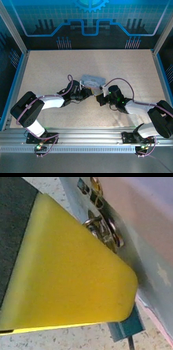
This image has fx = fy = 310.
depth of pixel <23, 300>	74 mm
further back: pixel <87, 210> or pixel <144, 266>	pixel <87, 210>
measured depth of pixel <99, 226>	111 mm
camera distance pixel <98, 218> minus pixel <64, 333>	-97 mm
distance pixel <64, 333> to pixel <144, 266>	123 mm
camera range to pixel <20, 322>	73 mm
